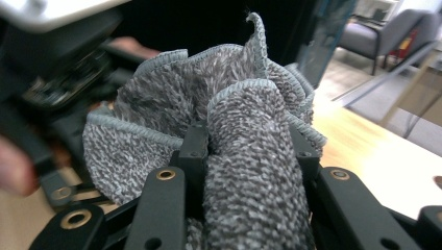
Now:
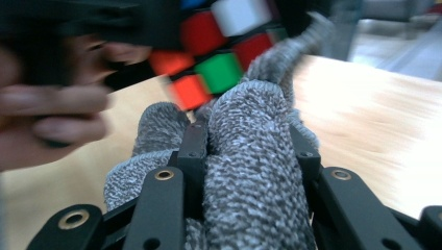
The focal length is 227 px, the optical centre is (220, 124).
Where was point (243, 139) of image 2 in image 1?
moved
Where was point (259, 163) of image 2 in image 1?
moved
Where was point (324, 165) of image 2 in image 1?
hidden
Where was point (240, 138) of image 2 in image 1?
moved
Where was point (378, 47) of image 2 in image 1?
[346, 76]
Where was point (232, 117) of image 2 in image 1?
moved
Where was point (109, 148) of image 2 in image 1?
hidden
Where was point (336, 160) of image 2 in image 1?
hidden
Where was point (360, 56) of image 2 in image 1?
[329, 81]
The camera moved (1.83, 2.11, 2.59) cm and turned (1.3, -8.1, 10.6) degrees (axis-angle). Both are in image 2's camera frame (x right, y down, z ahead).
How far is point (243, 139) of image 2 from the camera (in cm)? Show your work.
In image 1: it moved, so can't triangulate
Depth by eye ≈ 7.3 cm
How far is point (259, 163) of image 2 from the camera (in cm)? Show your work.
In image 1: it moved, so can't triangulate
Depth by eye ≈ 6.6 cm
